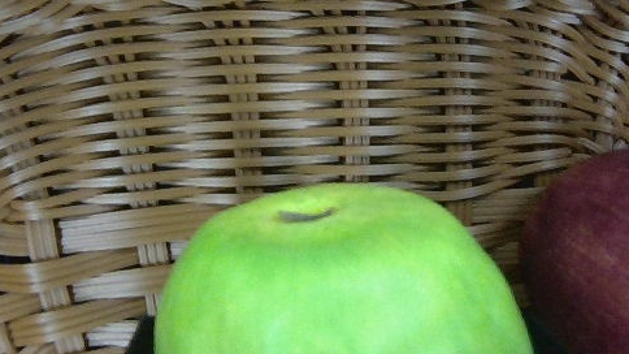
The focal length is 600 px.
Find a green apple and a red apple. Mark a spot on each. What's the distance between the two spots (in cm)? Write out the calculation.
Green apple: at (322, 303), depth ~ 11.8 cm
Red apple: at (612, 238), depth ~ 15.4 cm
Gap across the image ~ 7.6 cm
Depth gap = 15.4 - 11.8 = 3.6 cm
Distance = sqrt(gap across the image**2 + depth gap**2) = sqrt(7.6**2 + 3.6**2) = 8.4 cm
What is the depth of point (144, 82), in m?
0.177
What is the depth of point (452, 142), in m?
0.194
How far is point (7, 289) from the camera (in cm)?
18.1
